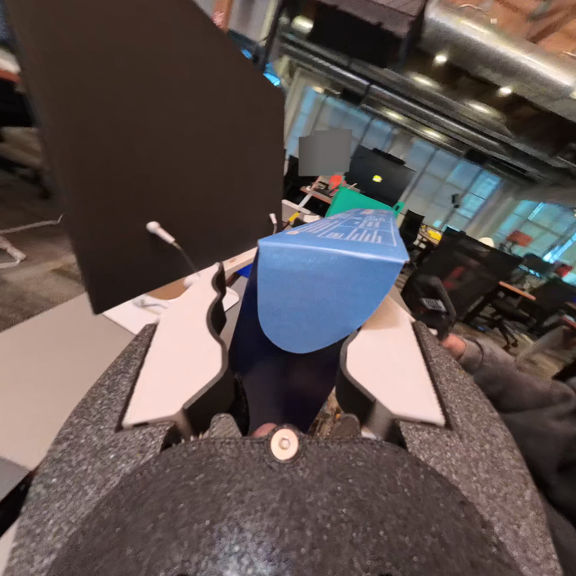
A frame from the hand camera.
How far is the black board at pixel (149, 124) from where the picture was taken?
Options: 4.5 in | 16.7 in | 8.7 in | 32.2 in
8.7 in
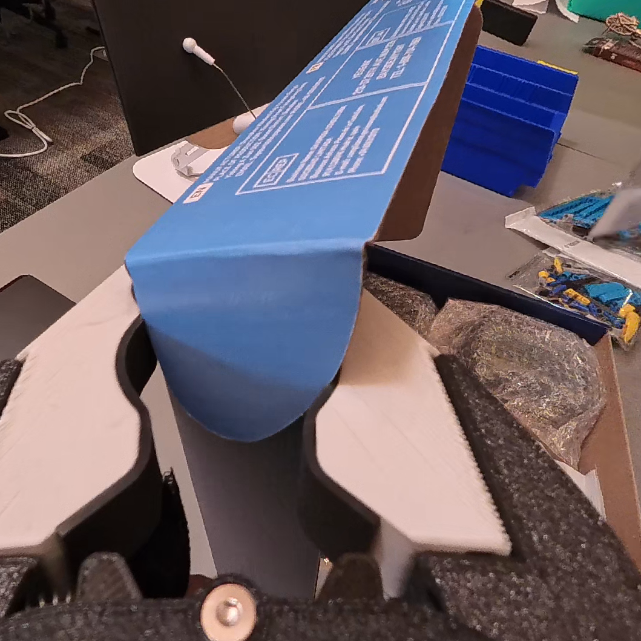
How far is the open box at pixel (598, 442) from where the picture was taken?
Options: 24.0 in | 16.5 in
16.5 in
